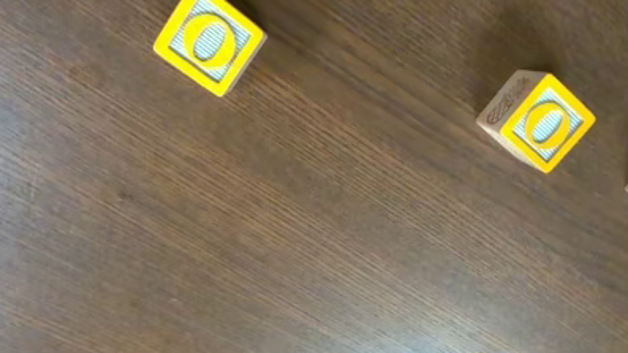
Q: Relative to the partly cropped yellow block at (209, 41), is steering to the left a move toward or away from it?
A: Toward.
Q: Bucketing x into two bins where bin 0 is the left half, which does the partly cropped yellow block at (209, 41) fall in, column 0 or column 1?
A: Column 0.
